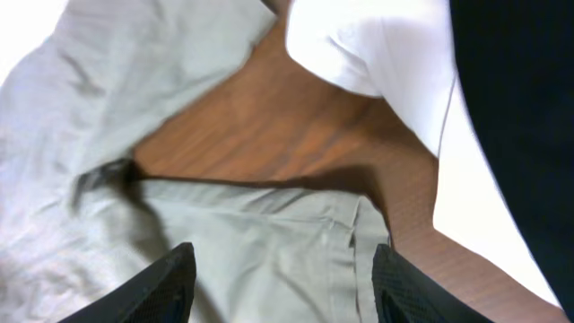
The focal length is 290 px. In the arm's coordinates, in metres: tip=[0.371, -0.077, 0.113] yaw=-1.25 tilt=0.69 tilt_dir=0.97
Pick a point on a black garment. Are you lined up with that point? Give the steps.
Black garment: pixel (513, 34)
Spot straight below the gripper: (362, 227)
Offset right in the image: about 0.083 m
Offset up in the image: about 0.100 m
Image right, in the arm's axes = (cos(yaw), sin(yaw)) = (cos(-1.25), sin(-1.25)) = (0.315, -0.949)
Image up, in the arm's axes = (-sin(yaw), cos(yaw)) = (0.949, 0.315)
Move = offset right * image right + offset up * image up = 0.083 * (0.315, -0.949) + 0.100 * (0.949, 0.315) = (0.121, -0.047) m
Target = tip + move = (0.371, -0.077) + (0.121, -0.047) = (0.492, -0.124) m
Distance to move = sqrt(0.121^2 + (-0.047)^2) = 0.130 m
Lined up (within 0.02 m)? 0.130 >= 0.02, so no
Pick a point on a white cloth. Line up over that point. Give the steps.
White cloth: pixel (373, 44)
Spot straight below the gripper: (362, 227)
Offset right in the image: about 0.014 m
Offset up in the image: about 0.119 m
Image right, in the arm's axes = (cos(yaw), sin(yaw)) = (cos(-1.25), sin(-1.25)) = (0.315, -0.949)
Image up, in the arm's axes = (-sin(yaw), cos(yaw)) = (0.949, 0.315)
Move = offset right * image right + offset up * image up = 0.014 * (0.315, -0.949) + 0.119 * (0.949, 0.315) = (0.117, 0.024) m
Target = tip + move = (0.371, -0.077) + (0.117, 0.024) = (0.488, -0.053) m
Distance to move = sqrt(0.117^2 + 0.024^2) = 0.119 m
Lined up already (within 0.02 m)? 0.119 >= 0.02, so no
